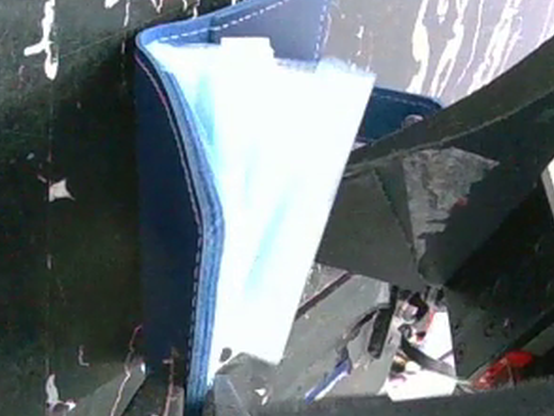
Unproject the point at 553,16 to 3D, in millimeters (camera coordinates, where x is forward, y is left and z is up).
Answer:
(536, -185, 128)

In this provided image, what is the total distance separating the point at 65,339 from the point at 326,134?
3.33 inches

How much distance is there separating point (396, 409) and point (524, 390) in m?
0.025

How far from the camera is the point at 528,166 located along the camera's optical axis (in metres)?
0.212

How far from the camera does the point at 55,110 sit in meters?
0.157

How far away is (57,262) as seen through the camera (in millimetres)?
174

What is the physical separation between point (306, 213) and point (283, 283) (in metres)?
0.021

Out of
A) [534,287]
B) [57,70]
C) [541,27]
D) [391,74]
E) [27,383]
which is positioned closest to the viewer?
[57,70]

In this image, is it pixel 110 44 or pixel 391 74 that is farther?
pixel 391 74

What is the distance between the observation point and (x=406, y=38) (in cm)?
31.8

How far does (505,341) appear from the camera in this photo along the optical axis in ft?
0.674

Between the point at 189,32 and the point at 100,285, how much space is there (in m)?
0.068

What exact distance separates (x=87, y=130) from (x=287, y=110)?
0.047 metres

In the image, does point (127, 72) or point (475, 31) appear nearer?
point (127, 72)

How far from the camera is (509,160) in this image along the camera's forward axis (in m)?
0.211

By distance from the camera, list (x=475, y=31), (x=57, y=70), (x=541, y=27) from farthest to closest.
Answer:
1. (x=541, y=27)
2. (x=475, y=31)
3. (x=57, y=70)

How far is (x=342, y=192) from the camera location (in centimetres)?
21.5

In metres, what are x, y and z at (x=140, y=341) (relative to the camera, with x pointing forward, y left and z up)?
(0.218, 0.041, -0.040)

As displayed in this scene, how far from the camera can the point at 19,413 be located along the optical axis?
0.180 metres

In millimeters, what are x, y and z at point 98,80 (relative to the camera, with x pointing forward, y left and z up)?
(166, 40, 29)

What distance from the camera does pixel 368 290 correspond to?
0.403m

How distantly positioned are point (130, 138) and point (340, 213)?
0.068 meters

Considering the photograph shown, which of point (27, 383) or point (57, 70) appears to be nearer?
point (57, 70)
